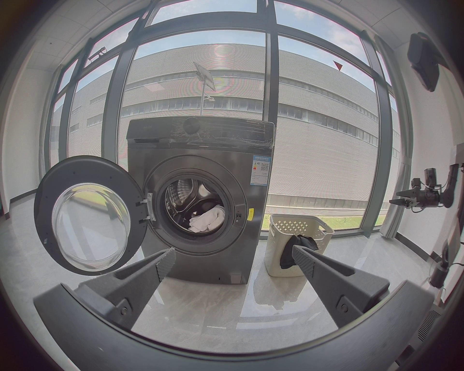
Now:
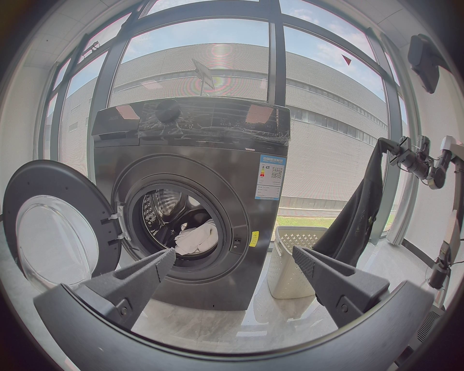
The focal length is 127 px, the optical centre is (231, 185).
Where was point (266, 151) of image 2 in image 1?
[257, 153]
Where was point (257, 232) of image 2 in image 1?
[252, 209]
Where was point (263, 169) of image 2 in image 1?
[255, 165]
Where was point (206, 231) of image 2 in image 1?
[214, 214]
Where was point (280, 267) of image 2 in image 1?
[274, 246]
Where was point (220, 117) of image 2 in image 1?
[227, 130]
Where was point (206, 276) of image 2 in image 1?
[214, 247]
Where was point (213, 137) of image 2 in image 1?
[222, 144]
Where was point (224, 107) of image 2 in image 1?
[229, 124]
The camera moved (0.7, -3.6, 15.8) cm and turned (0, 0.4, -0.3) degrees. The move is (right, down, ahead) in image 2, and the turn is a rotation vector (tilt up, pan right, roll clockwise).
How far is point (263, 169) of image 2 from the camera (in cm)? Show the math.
Same point in image 1: (255, 165)
Lens distortion: small
With the camera's turn undone = (255, 165) rotated by (0, -0.4, 0.3) degrees = (254, 165)
Parallax in x = 254 − 263 = -9 px, too small to triangulate
Estimated depth ≈ 30.5 cm
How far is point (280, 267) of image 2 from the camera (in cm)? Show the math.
Same point in image 1: (274, 246)
Lens distortion: too large to triangulate
Estimated depth ≈ 53.8 cm
